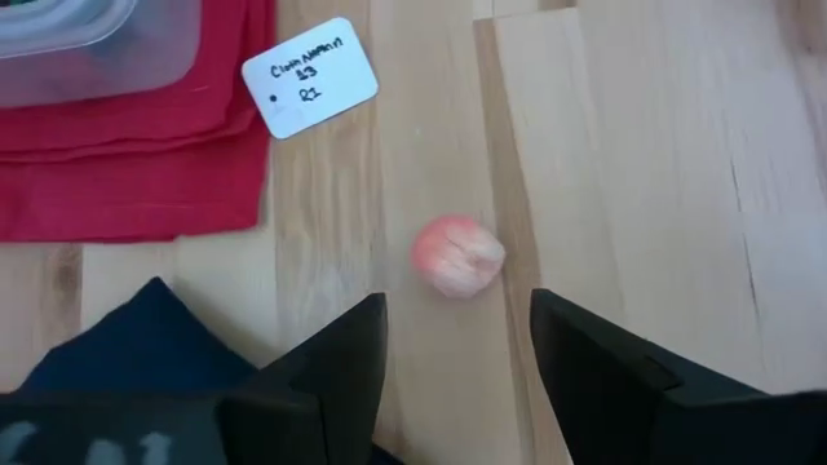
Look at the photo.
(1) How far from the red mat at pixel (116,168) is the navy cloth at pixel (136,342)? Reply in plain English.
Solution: As the crow flies, the navy cloth to the red mat is 7.7cm.
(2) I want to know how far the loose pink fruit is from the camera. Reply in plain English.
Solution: The distance between the lens and the loose pink fruit is 14.3cm.
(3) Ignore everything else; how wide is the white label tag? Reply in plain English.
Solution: Measured across, the white label tag comes to 5.1cm.
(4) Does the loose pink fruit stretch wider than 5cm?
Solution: no
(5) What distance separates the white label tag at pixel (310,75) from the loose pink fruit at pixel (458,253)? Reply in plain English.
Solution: A straight line from the white label tag to the loose pink fruit would be 10.0cm long.
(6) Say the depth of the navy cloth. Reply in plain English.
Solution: Measured from the camera, the navy cloth is 15.8cm away.
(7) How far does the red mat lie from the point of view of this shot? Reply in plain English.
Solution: The camera is separated from the red mat by 18.0cm.
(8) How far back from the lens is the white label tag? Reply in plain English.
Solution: The white label tag lies at roughly 17.6cm from the camera.
